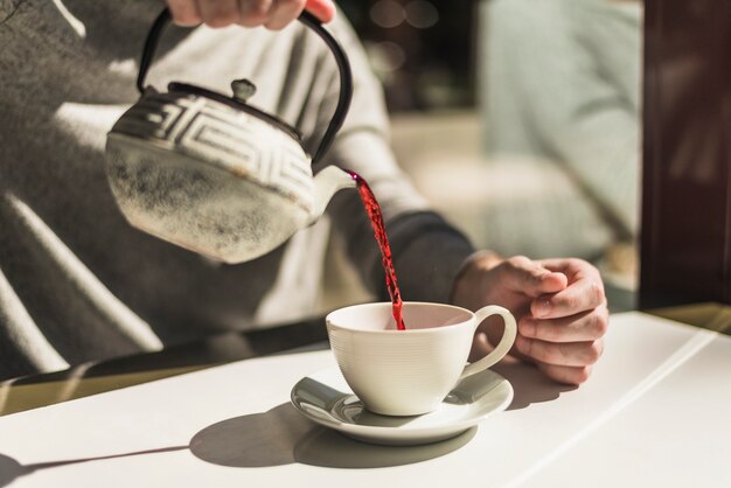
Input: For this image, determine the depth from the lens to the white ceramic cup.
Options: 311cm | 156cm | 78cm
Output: 78cm
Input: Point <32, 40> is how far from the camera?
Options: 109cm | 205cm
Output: 109cm
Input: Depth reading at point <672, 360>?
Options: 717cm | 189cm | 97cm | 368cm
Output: 97cm
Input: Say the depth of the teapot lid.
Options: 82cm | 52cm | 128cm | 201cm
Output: 82cm
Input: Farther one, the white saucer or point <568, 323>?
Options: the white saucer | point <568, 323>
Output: point <568, 323>
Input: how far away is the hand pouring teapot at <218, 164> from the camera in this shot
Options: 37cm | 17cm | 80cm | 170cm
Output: 80cm
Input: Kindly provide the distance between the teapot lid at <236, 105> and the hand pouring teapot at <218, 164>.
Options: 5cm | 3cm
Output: 5cm
